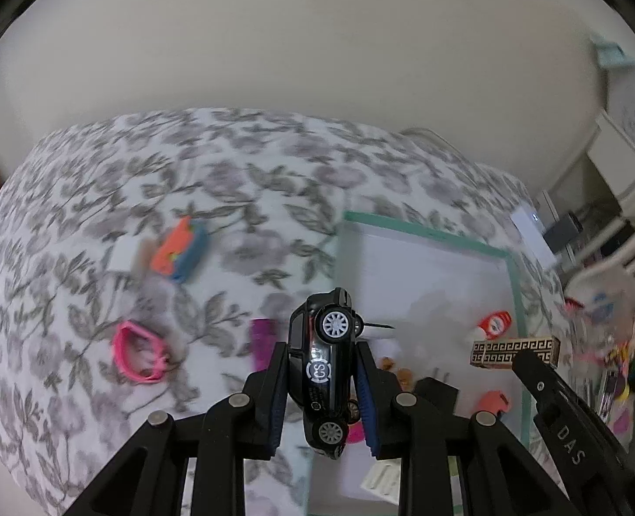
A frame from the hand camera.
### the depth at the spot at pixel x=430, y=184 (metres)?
0.375

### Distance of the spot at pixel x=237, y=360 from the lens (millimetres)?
219

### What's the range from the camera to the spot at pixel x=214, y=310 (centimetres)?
24.0

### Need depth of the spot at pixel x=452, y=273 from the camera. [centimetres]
29.1

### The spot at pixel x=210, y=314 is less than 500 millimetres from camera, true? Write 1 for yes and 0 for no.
1

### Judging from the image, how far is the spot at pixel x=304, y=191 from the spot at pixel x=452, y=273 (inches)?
8.1

